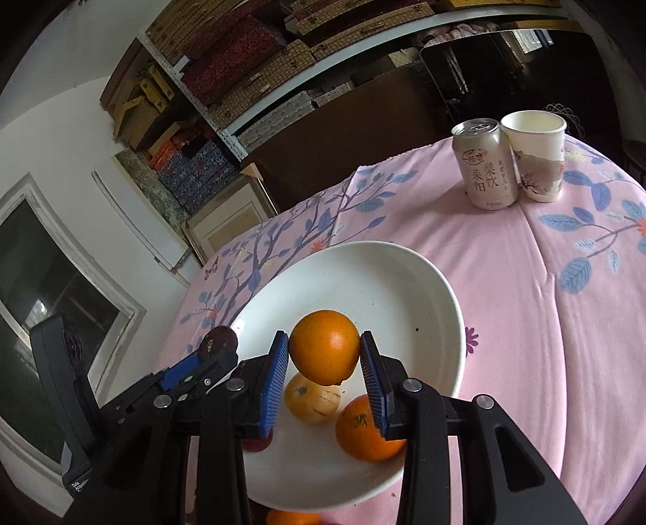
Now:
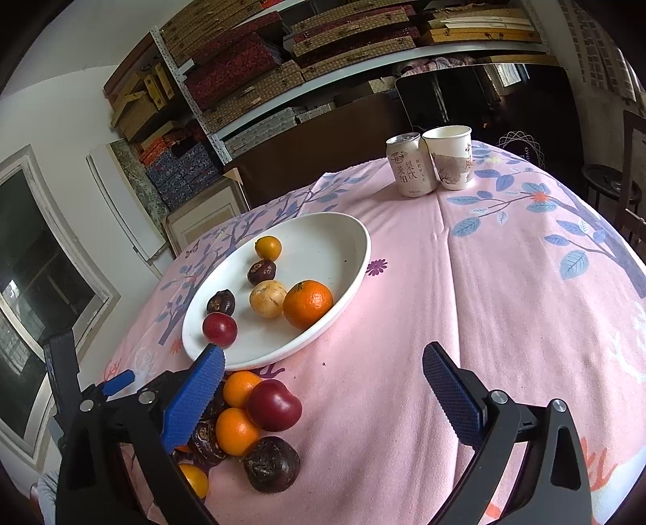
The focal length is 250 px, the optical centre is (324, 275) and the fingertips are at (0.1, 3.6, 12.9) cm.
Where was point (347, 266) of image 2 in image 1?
[422, 340]
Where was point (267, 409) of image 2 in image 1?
out of view
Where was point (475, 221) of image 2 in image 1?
[585, 265]
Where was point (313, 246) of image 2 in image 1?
[364, 293]
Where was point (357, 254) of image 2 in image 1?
[436, 321]
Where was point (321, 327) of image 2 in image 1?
[393, 483]
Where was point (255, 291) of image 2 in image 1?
[292, 389]
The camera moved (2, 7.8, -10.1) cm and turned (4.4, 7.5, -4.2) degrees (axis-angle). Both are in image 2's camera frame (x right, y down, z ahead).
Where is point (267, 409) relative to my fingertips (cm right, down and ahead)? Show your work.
Match in image 1: out of view, so can't triangulate
Depth by eye ≈ 15.4 cm
Right of the camera ≈ -4.1 cm
Down from the camera ≈ 9.4 cm
Offset = (right, down, depth) - fingertips = (-4.1, 9.4, 15.4) - (0.1, 3.6, 12.9) = (-4.2, 5.8, 2.5) cm
If I closed now, would that point be between the fingertips? no
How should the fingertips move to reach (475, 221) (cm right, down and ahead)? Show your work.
Match in image 1: (585, 265)
Lens distortion: too large to triangulate
Depth by eye ≈ 24.0 cm
Right of the camera ≈ 17.1 cm
Down from the camera ≈ -6.1 cm
Offset = (right, down, depth) - fingertips = (17.1, -6.1, 24.0) - (0.1, 3.6, 12.9) = (17.0, -9.7, 11.1) cm
If I closed now, would that point be between the fingertips? no
